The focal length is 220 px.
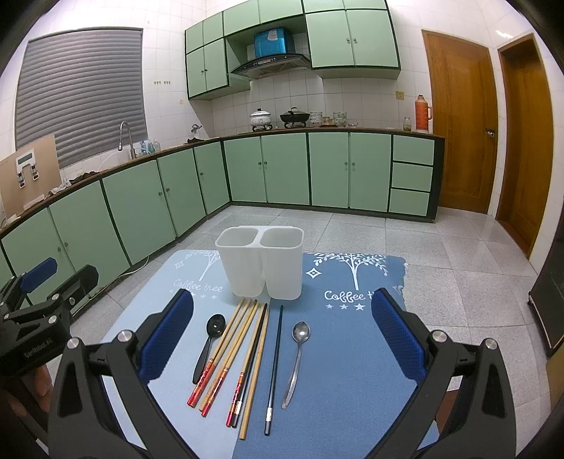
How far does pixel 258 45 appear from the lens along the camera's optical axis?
1.659 metres

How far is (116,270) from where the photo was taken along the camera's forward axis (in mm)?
1203

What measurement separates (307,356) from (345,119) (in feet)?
6.215

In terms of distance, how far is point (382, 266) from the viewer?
1.498 feet

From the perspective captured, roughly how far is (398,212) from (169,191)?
196.8cm

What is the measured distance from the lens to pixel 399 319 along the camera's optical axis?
79 millimetres

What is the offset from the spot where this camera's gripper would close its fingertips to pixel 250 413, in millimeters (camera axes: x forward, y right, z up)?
(76, -44, -202)

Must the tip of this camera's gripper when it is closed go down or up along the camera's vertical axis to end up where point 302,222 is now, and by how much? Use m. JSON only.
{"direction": "up", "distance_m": 0.105}

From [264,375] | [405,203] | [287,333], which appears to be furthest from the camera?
[405,203]

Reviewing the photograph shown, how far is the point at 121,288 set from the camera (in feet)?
3.918

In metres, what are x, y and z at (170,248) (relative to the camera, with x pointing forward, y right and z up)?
(1.650, -0.956, -0.148)

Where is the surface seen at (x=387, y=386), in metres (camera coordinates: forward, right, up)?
(0.216, 0.145, -0.217)

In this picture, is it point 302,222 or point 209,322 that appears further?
point 302,222

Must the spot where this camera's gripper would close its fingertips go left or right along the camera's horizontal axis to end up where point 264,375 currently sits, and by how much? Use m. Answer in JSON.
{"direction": "left", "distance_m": 0.028}

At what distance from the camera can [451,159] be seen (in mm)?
1714

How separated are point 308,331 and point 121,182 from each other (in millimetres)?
1525

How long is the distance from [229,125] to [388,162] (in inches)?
80.30

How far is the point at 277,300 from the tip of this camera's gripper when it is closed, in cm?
28.9

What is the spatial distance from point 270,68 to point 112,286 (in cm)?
246.2

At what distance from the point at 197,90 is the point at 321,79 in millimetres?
1430

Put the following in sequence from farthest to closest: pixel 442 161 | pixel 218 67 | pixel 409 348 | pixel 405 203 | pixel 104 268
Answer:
pixel 218 67, pixel 405 203, pixel 442 161, pixel 104 268, pixel 409 348

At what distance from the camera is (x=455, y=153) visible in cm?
165.5

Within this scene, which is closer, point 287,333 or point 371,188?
point 287,333

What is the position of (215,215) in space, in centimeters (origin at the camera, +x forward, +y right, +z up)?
(221.8, -71.3, 16.6)

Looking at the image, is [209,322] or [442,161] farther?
[442,161]

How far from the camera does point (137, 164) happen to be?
1.258 m

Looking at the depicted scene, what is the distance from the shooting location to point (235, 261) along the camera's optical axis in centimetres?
36.9
